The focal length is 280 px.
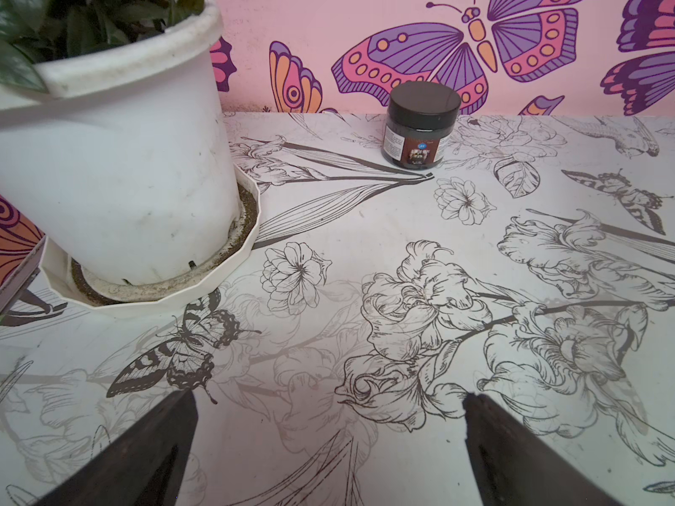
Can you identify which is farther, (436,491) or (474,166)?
(474,166)

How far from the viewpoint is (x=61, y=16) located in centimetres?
11.8

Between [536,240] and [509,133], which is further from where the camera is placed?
[509,133]

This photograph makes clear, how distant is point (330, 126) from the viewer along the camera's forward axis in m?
0.37

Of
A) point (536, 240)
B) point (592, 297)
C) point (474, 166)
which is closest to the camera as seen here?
point (592, 297)

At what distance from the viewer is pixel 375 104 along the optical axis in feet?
1.33

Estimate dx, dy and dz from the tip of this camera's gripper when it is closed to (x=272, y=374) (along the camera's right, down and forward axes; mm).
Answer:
(-39, 22, 81)

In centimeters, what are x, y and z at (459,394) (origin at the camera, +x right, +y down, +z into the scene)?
(7.2, 7.9, 17.2)

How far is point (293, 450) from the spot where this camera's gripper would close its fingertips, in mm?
79

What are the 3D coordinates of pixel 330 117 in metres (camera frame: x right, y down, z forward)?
(-0.011, -0.172, 0.381)

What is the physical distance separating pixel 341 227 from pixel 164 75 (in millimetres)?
161

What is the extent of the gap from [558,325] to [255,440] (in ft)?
0.68

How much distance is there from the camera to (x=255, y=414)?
16.3 cm

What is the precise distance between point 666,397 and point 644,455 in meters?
0.04

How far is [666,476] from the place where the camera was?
0.494 feet

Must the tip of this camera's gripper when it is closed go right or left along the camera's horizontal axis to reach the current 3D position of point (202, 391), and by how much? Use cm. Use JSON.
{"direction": "left", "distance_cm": 7.9}

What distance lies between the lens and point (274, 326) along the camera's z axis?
0.644ft

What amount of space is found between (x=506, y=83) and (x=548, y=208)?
0.692 ft

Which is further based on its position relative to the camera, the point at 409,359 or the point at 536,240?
the point at 536,240

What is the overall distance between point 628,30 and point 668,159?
0.514 ft

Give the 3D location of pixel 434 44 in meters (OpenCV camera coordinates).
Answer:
(0.122, -0.247, 0.357)

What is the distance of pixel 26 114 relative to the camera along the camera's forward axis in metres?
0.11

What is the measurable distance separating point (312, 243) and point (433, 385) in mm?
134

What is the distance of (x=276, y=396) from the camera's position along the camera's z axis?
169mm

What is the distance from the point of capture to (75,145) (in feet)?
0.42

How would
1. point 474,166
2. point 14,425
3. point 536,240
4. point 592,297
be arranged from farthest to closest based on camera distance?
1. point 474,166
2. point 536,240
3. point 592,297
4. point 14,425

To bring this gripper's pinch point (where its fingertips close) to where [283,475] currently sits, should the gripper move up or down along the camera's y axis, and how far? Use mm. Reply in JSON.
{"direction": "down", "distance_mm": 58}
